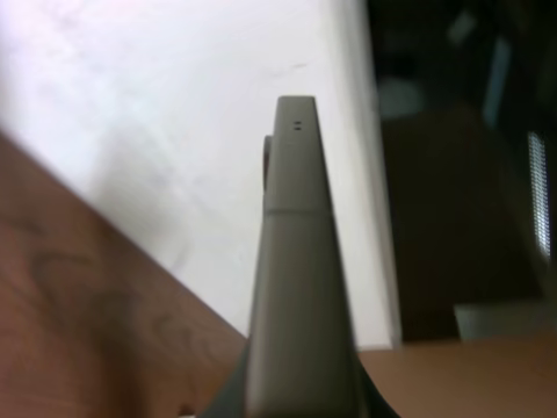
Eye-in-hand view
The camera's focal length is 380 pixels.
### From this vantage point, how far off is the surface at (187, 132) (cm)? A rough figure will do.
41

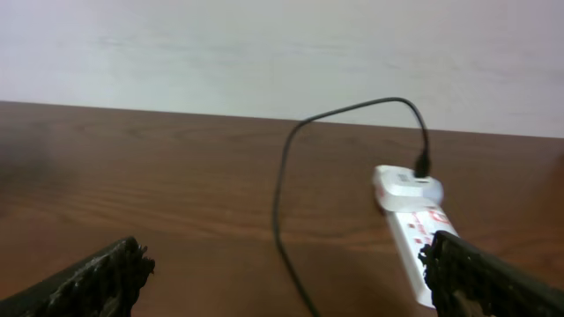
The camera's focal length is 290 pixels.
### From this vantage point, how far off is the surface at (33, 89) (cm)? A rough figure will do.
64

